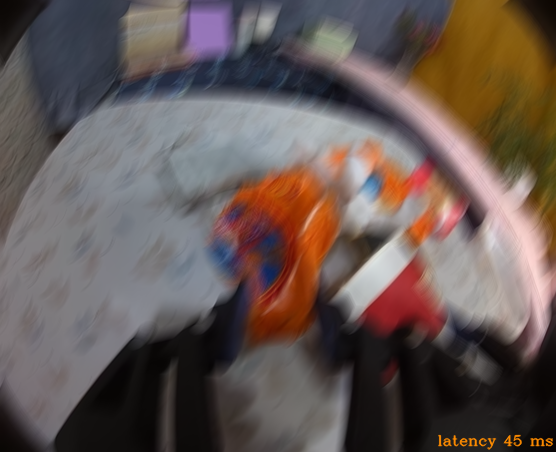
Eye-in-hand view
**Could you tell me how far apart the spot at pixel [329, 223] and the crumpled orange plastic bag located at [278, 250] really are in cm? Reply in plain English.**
I'd say 3.0 centimeters.

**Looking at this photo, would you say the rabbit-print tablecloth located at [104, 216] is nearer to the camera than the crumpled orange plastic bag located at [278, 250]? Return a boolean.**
false

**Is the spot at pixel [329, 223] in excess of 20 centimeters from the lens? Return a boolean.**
false

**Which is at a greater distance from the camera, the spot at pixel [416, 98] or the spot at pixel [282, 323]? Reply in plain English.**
the spot at pixel [416, 98]

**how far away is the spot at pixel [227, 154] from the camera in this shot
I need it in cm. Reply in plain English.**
About 19.0 centimeters from the camera.

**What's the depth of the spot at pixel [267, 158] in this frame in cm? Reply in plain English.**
21.5 centimeters, roughly.

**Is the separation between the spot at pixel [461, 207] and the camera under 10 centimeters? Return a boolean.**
false

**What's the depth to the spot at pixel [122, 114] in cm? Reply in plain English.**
Its depth is about 22.5 centimeters.

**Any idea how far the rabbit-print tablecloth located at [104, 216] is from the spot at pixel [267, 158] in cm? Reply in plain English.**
Straight line: 17.0 centimeters.

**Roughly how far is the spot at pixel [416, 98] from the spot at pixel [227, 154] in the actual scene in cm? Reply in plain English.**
Straight line: 87.7 centimeters.

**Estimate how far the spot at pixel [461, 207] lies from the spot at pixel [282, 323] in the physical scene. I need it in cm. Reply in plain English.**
Around 25.9 centimeters, point to point.

